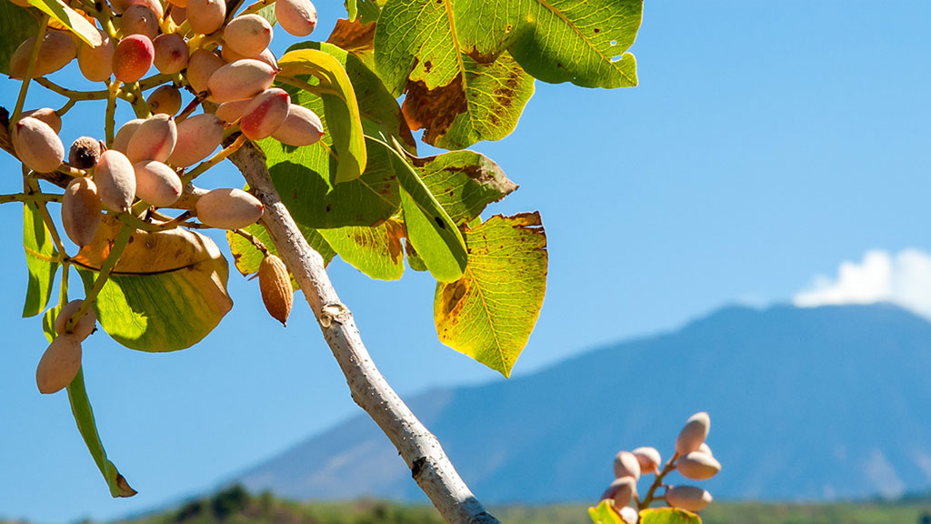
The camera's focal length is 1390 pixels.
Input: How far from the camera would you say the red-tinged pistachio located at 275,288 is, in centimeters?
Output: Roughly 40.7cm
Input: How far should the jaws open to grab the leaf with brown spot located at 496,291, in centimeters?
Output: Roughly 3.7cm
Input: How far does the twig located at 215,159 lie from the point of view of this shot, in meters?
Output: Roughly 0.374m
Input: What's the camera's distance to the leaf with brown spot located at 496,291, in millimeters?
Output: Roughly 483mm
